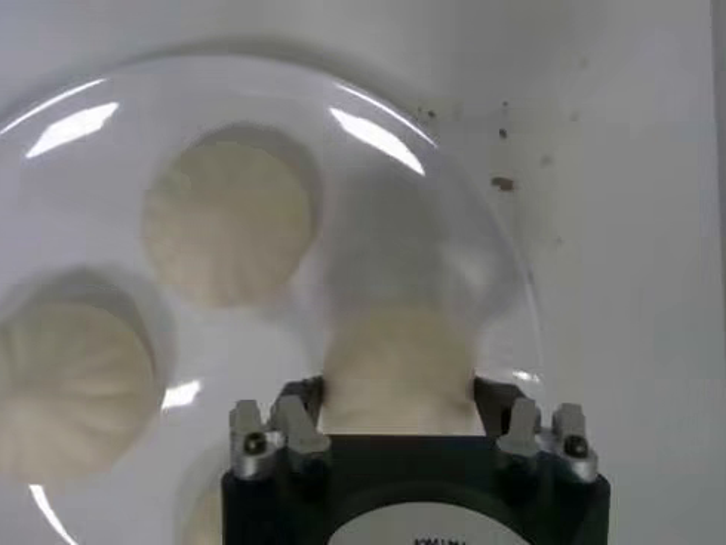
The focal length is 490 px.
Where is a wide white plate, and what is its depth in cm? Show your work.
Position in the image: (22, 230)
Endpoints: (85, 82), (226, 440)
Size in the image = sqrt((226 - 85)^2 + (440 - 82)^2) = 385 px
Real size ≈ 18.5 cm
Distance = focal length * real size / size in the image = 490 * 18.5 / 385 = 23.5 cm
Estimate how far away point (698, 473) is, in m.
0.299
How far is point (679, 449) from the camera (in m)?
0.297
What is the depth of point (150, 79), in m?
0.233
